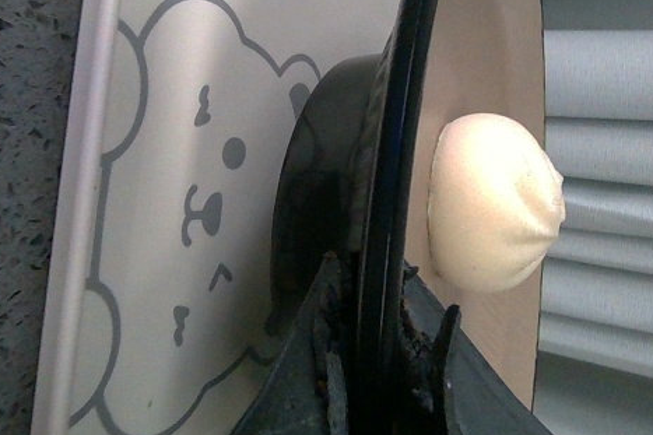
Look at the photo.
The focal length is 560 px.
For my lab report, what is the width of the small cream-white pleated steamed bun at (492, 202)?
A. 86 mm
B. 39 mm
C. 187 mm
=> B. 39 mm
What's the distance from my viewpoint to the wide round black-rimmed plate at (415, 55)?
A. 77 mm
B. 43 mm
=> A. 77 mm
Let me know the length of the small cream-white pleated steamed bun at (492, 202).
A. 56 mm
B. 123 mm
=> A. 56 mm
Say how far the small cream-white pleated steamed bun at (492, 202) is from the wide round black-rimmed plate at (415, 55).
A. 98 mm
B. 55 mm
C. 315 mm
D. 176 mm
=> A. 98 mm
